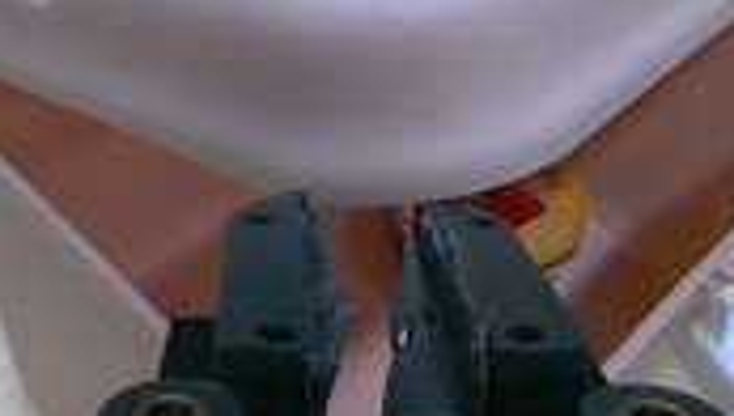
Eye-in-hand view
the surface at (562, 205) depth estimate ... 337 mm.
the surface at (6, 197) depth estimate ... 185 mm.
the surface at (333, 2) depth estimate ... 106 mm.
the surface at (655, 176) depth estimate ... 337 mm.
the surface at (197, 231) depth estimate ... 323 mm.
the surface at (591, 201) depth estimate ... 361 mm.
